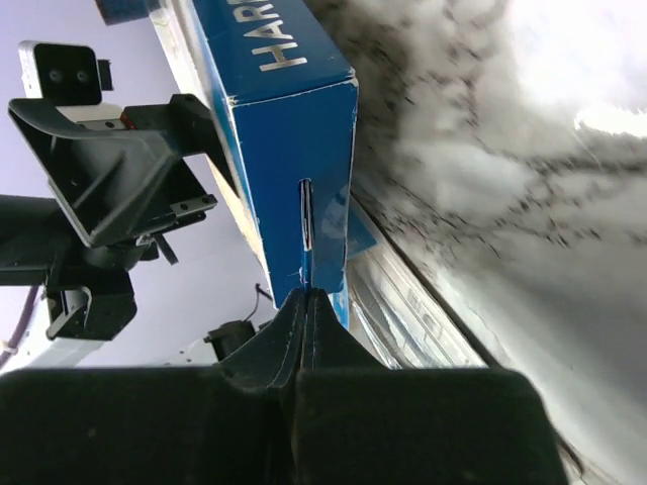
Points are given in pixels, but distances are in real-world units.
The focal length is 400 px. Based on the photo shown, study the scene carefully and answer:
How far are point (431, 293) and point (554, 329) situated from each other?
0.066 metres

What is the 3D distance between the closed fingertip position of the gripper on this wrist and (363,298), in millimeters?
121

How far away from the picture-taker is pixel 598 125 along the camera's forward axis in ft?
0.252

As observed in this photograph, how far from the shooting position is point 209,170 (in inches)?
30.03

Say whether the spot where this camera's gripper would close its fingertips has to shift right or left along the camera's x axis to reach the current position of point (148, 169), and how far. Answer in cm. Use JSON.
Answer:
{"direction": "left", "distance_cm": 8.6}

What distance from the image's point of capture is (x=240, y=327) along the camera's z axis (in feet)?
2.036

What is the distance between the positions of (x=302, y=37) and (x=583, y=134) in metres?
0.080

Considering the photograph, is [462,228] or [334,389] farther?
[462,228]

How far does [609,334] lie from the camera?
3.76 inches

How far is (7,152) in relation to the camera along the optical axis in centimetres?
63.5

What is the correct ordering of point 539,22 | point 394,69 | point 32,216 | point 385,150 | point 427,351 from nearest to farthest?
point 539,22 < point 394,69 < point 385,150 < point 427,351 < point 32,216

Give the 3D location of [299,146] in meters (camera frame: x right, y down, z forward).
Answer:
(-0.008, -0.029, 0.115)

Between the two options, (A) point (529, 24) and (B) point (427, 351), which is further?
(B) point (427, 351)

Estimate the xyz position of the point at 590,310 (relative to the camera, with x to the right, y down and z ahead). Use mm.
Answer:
(66, 16, 97)

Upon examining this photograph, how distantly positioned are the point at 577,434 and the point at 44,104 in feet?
1.020

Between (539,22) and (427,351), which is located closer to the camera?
(539,22)

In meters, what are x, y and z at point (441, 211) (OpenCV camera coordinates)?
(0.041, -0.012, 0.141)

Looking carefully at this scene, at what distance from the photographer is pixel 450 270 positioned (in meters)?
0.151

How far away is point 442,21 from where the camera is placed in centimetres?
10.3

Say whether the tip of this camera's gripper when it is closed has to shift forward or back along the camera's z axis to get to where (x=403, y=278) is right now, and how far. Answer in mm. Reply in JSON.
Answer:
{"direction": "forward", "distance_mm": 43}

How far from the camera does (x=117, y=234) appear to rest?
230 mm

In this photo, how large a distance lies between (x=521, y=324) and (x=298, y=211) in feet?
0.266

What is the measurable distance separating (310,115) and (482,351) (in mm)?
111

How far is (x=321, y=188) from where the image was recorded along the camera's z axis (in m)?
0.132

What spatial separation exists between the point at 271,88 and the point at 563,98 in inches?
2.62

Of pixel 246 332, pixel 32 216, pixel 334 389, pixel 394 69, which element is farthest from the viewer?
pixel 246 332

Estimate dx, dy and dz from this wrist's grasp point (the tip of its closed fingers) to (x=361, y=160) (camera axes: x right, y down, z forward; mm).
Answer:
(22, -59, 35)
